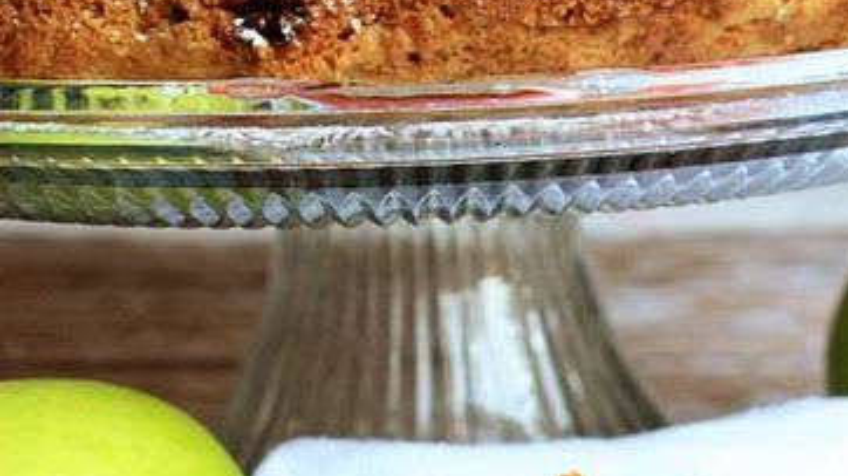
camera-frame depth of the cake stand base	74 centimeters.
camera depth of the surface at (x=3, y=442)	61 centimeters.
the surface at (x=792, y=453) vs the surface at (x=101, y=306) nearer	The surface at (x=792, y=453).
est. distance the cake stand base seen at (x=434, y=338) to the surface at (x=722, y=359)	15 centimeters.
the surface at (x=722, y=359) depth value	87 centimeters.
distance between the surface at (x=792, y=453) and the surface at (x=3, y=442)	15 centimeters.
